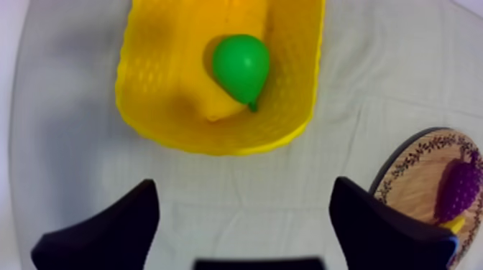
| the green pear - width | 6 centimetres. |
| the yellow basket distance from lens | 29 centimetres. |
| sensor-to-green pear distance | 30 centimetres. |
